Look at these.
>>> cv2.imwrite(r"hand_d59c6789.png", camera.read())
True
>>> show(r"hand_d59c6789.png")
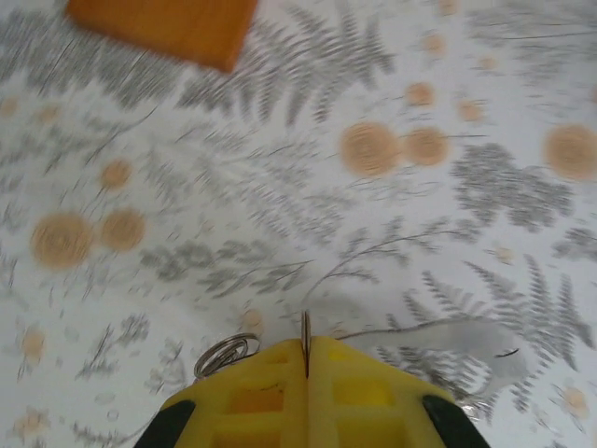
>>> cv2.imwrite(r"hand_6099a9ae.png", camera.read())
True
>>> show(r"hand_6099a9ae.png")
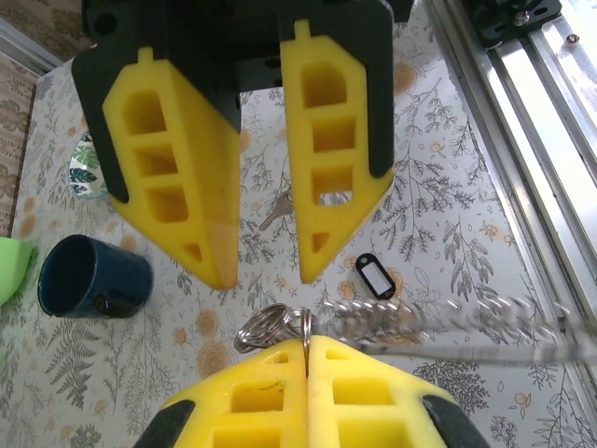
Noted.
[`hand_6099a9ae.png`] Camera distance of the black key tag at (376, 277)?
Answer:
About 33.5 centimetres.
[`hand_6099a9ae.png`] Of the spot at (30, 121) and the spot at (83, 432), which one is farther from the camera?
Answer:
The spot at (30, 121).
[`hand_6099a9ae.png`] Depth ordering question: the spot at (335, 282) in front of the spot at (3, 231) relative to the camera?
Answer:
Yep.
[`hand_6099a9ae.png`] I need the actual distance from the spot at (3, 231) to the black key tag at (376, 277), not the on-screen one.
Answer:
About 63.4 centimetres.
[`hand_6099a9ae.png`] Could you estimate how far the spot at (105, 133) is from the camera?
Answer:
About 9.3 centimetres.
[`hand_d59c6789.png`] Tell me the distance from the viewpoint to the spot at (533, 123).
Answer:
About 26.1 centimetres.
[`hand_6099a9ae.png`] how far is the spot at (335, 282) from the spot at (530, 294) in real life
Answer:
About 16.3 centimetres.
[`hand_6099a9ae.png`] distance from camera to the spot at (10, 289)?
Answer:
About 52.0 centimetres.
